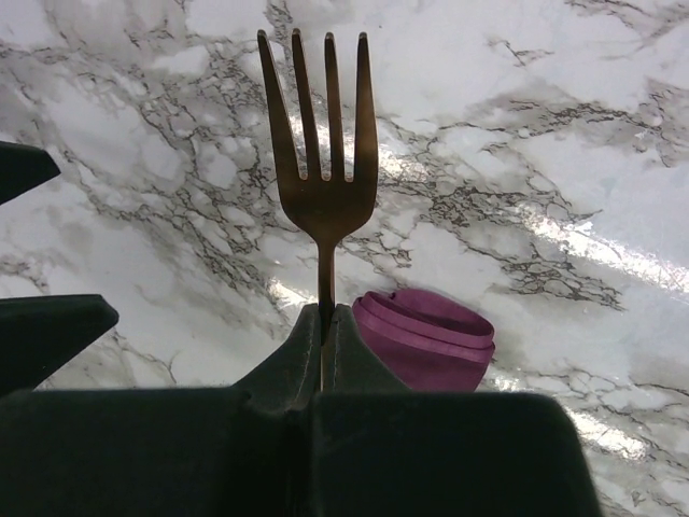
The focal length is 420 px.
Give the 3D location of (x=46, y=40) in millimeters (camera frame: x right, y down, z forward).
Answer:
(-207, -151, 287)

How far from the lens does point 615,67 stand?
0.221 m

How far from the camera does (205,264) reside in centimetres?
28.9

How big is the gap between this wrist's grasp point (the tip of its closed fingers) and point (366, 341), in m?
0.100

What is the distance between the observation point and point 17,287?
0.326 meters

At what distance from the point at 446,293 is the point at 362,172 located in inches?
6.37

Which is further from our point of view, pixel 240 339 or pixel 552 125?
pixel 240 339

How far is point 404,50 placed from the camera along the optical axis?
0.241 meters

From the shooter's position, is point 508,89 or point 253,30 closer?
point 508,89

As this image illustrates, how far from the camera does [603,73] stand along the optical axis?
22.3 cm

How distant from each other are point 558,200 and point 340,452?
0.797 feet

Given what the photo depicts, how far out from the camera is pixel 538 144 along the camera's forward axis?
0.235 m

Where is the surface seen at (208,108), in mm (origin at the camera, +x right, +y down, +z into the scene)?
(-90, -98, 271)

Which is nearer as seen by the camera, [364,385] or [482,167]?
[364,385]

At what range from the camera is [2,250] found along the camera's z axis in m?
0.324

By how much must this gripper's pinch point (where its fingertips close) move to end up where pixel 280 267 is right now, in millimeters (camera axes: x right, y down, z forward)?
(-38, -15, 129)

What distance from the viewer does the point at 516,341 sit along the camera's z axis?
254mm

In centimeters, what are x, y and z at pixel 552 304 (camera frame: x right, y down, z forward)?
(12.0, 2.6, 24.6)

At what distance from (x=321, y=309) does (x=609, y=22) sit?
21.9 centimetres

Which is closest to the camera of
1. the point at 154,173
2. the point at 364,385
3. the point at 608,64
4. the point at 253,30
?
the point at 364,385

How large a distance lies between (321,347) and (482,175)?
17.4cm

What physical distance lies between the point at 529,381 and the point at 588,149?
13.9 cm

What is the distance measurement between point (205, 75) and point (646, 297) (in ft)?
0.971

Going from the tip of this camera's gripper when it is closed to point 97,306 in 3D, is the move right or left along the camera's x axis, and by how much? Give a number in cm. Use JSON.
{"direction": "left", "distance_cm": 7.0}

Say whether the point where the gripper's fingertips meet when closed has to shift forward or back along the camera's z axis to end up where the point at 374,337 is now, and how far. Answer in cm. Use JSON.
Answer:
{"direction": "forward", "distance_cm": 9.2}

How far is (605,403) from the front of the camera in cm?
24.9

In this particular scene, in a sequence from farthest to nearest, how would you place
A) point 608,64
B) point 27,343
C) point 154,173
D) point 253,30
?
1. point 154,173
2. point 253,30
3. point 608,64
4. point 27,343
